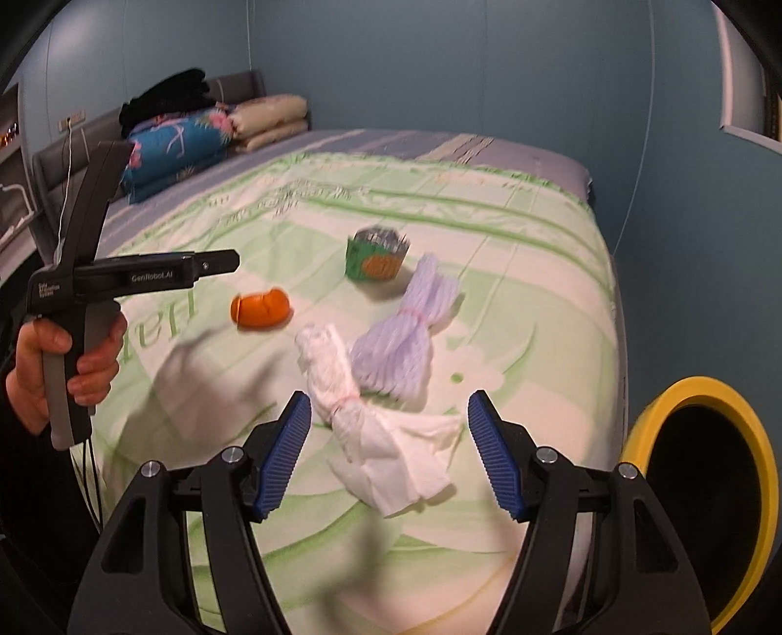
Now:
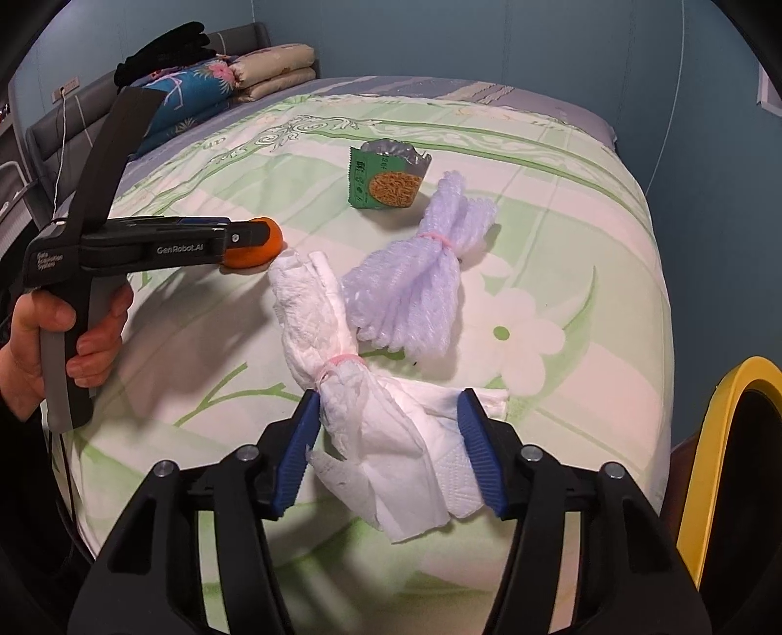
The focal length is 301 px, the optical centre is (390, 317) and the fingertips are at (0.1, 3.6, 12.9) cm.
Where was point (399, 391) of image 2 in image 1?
[385, 417]
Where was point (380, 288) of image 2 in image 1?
[376, 354]
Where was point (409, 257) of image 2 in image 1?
[396, 330]
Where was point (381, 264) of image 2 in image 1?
[378, 337]
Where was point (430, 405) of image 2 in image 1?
[407, 426]
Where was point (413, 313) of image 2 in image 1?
[398, 370]
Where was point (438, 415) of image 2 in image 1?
[411, 432]
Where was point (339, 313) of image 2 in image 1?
[346, 368]
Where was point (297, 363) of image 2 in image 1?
[319, 401]
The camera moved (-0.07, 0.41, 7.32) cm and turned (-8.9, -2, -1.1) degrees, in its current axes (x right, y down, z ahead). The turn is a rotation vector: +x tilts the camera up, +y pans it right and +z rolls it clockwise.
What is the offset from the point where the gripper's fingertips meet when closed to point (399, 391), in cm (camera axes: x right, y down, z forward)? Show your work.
In image 1: (385, 417)
Lens distortion: too large to triangulate
Depth by eye ≈ 12.2 cm
Right of the camera = (x − centre x) × depth / focal length = (399 − 390) × 12.2 / 301 = 0.4 cm
Down from the camera = (y − centre y) × depth / focal length = (391 − 317) × 12.2 / 301 = 3.0 cm
Offset = (right, down, depth) − fingertips = (0.4, 3.0, 12.2) − (0.1, 3.6, 12.9) = (0.3, -0.6, -0.7) cm
Is that point where the fingertips would close? yes
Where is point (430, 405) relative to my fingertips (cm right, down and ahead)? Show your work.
In image 1: (407, 426)
Lens distortion: too large to triangulate
Depth by eye ≈ 12.1 cm
Right of the camera ≈ 1.7 cm
Down from the camera ≈ 3.7 cm
Offset = (right, down, depth) − fingertips = (1.7, 3.7, 12.1) − (0.1, 3.6, 12.9) = (1.6, 0.1, -0.8) cm
Is that point where the fingertips would close? yes
